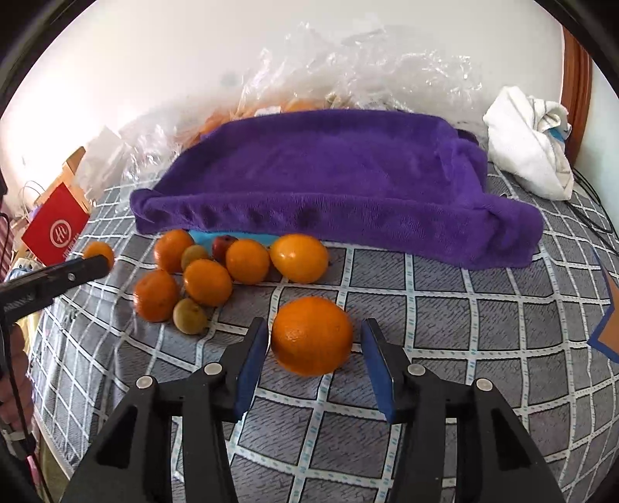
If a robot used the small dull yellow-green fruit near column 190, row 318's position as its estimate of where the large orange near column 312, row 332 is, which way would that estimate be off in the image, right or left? Left.
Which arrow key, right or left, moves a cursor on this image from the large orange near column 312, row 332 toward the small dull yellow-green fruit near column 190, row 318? Left.
